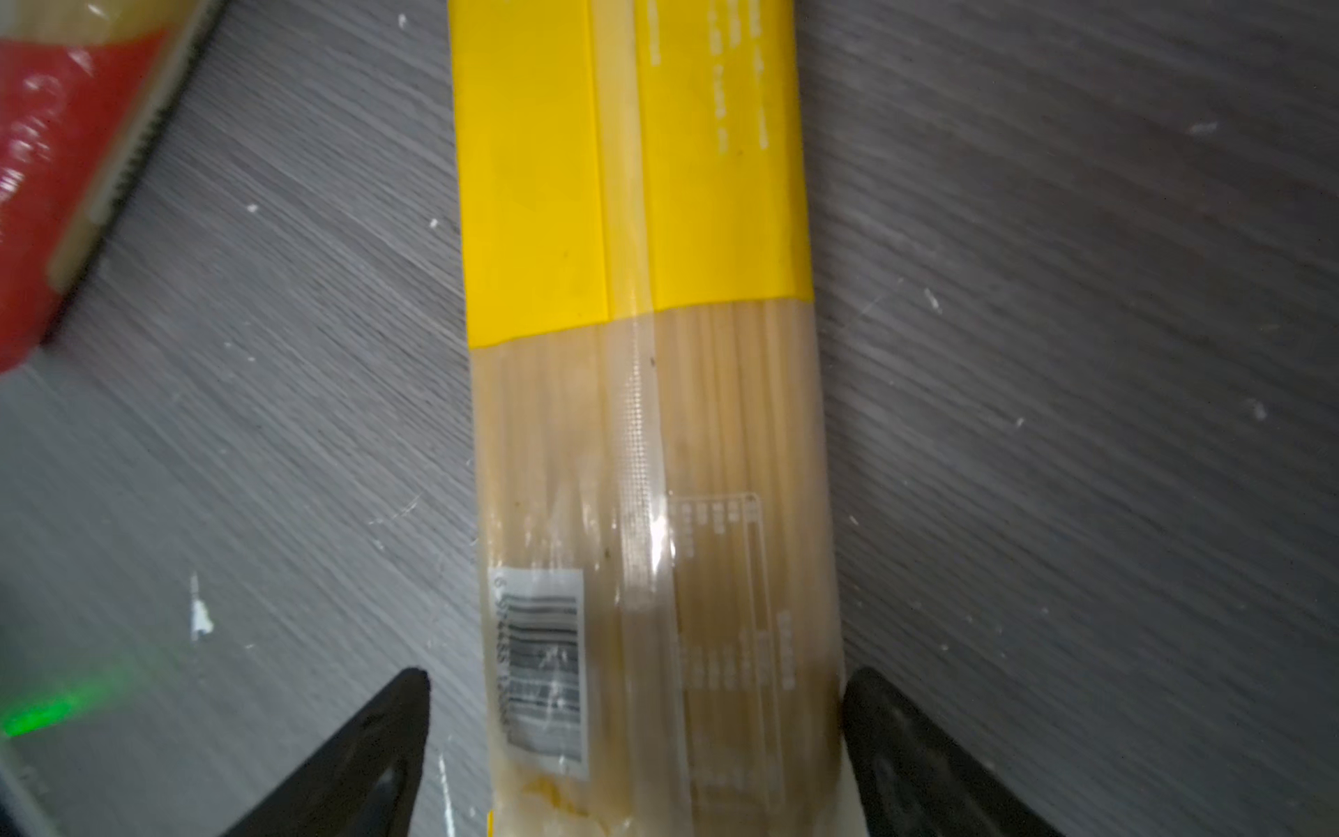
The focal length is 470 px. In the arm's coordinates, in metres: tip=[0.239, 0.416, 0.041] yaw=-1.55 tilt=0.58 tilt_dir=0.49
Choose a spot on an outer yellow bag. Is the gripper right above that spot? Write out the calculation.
Outer yellow bag: at (657, 579)
Going straight down, the gripper lands at: (638, 689)
Offset right in the picture ≈ 0.006 m
Offset up in the picture ≈ 0.023 m
Picture right, in the arm's axes = (cos(yaw), sin(yaw)) = (cos(-1.55), sin(-1.55)) = (0.021, -1.000)
Picture up, in the arm's axes = (-sin(yaw), cos(yaw)) = (1.000, 0.021)
Move = offset right × picture right + offset up × picture up = 0.006 × (0.021, -1.000) + 0.023 × (1.000, 0.021) = (0.023, -0.006) m
Target = tip + move = (0.239, 0.416) + (0.023, -0.006) = (0.262, 0.410) m
Distance to move = √(0.023² + (-0.006)²) = 0.024 m
Lined up (within 0.02 m)? 0.024 ≥ 0.02, so no
